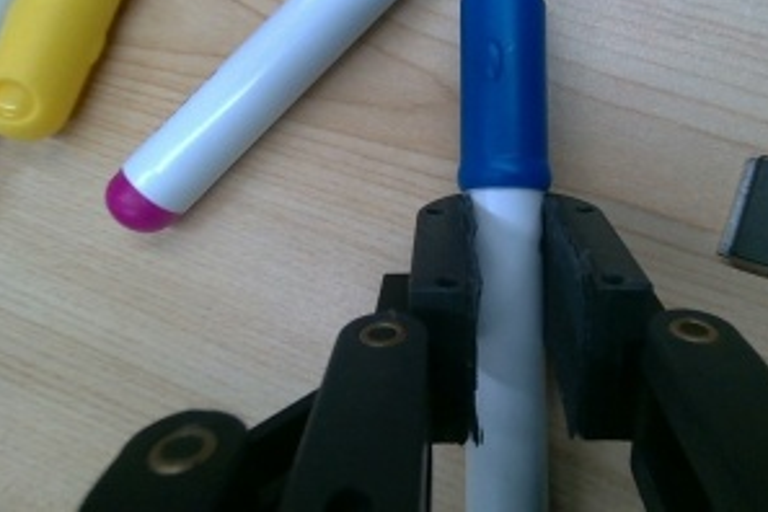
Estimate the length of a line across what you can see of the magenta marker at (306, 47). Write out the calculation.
Real span ≈ 1.4 cm
Opposite edges: (275, 15), (327, 69)
Apparent span = √((327 - 275)² + (69 - 15)²) = 75 px
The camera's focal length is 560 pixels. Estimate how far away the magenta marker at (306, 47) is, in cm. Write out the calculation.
Distance from the camera = focal length × real span / apparent span = 560 × 1.4 / 75 = 10.5 cm
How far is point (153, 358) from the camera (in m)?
0.12
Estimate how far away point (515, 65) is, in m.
0.09
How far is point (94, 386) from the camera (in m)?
0.12
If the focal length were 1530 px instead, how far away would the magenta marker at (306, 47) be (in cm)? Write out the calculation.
Distance from the camera = focal length × real span / apparent span = 1530 × 1.4 / 75 = 28.6 cm
